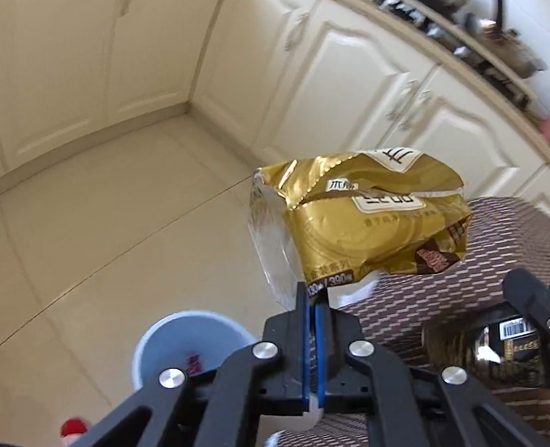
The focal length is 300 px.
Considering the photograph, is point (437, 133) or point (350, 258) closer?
point (350, 258)

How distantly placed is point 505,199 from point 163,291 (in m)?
0.83

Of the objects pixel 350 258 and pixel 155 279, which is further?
pixel 155 279

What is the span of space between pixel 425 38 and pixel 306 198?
760 mm

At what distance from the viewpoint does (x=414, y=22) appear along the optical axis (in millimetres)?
730

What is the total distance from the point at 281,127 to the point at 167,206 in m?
0.49

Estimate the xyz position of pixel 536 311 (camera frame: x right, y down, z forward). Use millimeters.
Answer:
(108, 39, 85)

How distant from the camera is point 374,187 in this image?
0.13 m

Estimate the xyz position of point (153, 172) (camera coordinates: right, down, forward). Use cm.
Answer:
(-45.9, -18.4, 104.2)

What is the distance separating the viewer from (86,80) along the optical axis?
74.0cm

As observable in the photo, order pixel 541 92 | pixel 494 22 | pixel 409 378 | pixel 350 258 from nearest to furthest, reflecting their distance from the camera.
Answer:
1. pixel 409 378
2. pixel 350 258
3. pixel 494 22
4. pixel 541 92

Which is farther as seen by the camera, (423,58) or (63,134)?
(63,134)

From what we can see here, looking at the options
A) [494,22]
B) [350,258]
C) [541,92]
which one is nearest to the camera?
[350,258]

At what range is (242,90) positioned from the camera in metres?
1.05

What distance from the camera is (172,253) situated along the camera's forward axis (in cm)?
88.2

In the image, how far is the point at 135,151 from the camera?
1070mm

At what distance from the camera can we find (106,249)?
0.80 meters

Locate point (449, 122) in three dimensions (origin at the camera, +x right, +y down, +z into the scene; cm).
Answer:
(46.6, -27.4, 67.4)

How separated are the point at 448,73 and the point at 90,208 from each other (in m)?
1.14

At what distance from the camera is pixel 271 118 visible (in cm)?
103.9

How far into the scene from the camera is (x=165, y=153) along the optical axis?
3.683 ft

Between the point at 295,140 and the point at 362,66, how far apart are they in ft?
1.20

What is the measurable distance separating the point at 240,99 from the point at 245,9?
1.157 feet
